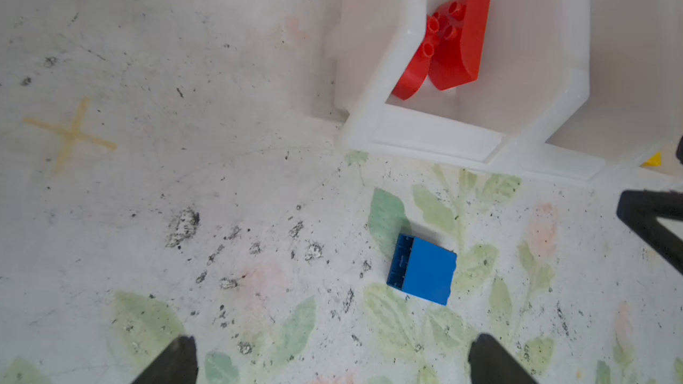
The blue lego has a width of 4.0 cm.
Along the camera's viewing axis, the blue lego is 21.4 cm out.
